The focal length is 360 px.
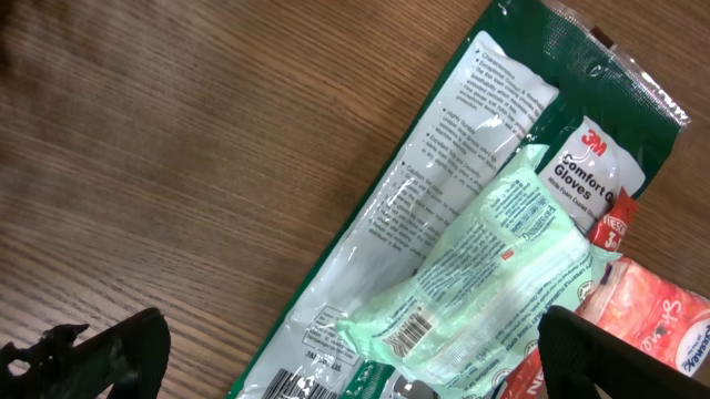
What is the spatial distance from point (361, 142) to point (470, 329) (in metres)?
0.105

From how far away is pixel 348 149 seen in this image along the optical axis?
18.9 cm

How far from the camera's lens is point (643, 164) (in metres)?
0.204

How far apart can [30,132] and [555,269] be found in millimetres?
253

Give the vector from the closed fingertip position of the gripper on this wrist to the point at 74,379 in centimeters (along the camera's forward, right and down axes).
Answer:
(-3.1, -5.0, -0.1)

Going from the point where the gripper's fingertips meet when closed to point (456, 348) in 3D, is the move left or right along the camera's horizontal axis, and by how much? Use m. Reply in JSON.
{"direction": "right", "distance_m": 0.046}

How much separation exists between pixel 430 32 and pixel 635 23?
0.123 meters

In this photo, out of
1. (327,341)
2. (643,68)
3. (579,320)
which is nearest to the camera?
(579,320)

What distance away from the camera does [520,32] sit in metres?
0.187

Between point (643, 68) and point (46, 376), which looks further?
point (643, 68)

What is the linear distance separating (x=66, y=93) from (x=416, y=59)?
0.173m

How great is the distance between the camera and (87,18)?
16.8cm

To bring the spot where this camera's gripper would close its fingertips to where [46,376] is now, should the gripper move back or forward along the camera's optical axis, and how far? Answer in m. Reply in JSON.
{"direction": "back", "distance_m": 0.033}

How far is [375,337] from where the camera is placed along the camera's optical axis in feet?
0.527

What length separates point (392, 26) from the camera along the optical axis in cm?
18.7

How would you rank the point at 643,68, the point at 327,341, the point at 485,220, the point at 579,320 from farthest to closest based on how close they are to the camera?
the point at 643,68 → the point at 327,341 → the point at 485,220 → the point at 579,320

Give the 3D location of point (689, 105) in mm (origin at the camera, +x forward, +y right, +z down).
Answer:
(215, 201, -57)

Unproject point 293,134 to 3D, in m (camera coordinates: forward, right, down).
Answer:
(0.185, -0.033, -0.034)

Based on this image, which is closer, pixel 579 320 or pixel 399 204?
pixel 579 320

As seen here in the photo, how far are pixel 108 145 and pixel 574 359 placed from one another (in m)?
0.204

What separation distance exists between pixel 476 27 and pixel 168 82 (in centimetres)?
15.7

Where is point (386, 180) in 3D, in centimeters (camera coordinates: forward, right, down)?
(17.6, 1.4, -1.0)

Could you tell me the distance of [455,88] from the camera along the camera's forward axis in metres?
0.180

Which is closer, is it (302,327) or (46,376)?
(46,376)

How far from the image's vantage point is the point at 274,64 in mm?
181

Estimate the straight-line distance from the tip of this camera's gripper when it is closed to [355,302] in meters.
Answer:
0.087

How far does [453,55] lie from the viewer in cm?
18.2
